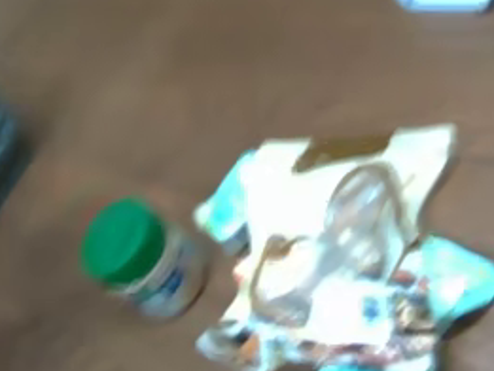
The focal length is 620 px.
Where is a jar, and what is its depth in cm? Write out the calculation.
Location: (142, 256)
Opposite edges: (93, 222), (195, 298)
Size in the image = √((195 − 93)² + (298 − 222)²) = 127 px
Physical size ≈ 10.1 cm
Distance = focal length × physical size ÷ size in the image = 620 × 10.1 ÷ 127 = 49.3 cm
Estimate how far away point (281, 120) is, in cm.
57.8
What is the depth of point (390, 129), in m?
0.50
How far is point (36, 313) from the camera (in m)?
0.60
